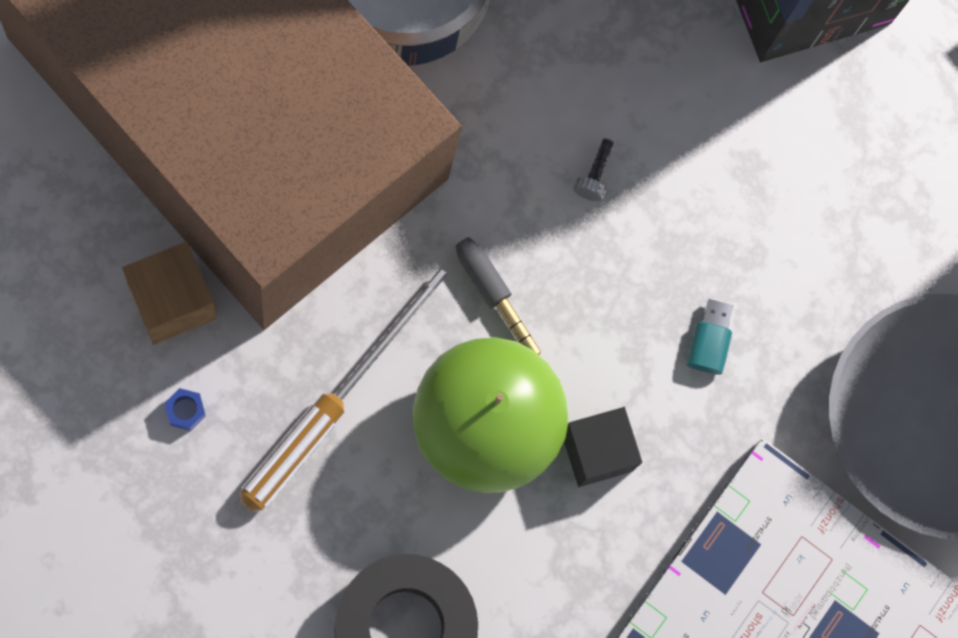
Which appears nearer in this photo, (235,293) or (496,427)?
(496,427)

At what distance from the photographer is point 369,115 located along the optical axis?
81.8cm

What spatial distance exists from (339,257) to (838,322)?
23.2 cm

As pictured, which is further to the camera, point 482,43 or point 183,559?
point 482,43

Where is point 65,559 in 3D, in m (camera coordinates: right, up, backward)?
(-0.178, -0.104, -0.839)

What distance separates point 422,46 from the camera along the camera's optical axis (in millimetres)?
880

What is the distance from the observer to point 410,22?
0.874 meters

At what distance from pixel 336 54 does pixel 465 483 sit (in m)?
0.190

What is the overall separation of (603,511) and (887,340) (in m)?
0.152

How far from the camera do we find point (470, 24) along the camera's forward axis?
88.7 centimetres

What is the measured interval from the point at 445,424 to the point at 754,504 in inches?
5.80

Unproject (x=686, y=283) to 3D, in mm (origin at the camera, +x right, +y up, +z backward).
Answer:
(95, 16, -894)

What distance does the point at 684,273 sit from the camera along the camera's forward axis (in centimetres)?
89.5

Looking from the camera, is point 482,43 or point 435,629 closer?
point 435,629

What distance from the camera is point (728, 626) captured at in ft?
2.766

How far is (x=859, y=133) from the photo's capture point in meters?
0.919

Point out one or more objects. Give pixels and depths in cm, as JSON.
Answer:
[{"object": "cube", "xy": [602, 447], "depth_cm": 84.6}]

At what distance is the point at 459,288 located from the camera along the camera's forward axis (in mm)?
883
